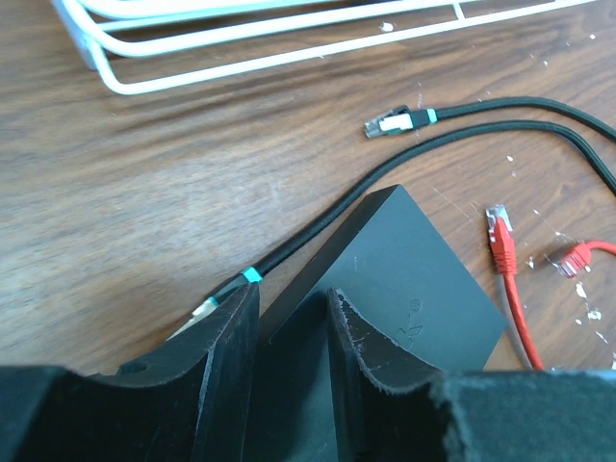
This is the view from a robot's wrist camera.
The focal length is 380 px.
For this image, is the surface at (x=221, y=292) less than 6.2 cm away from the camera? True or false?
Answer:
false
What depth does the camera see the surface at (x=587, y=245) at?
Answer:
26.9 cm
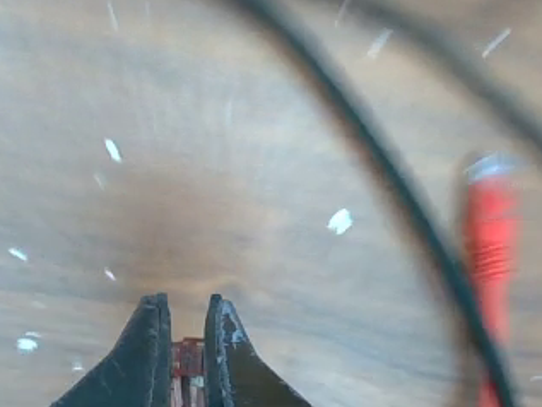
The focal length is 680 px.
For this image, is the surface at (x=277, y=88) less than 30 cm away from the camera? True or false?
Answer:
true
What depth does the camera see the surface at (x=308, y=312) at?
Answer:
23.4 cm
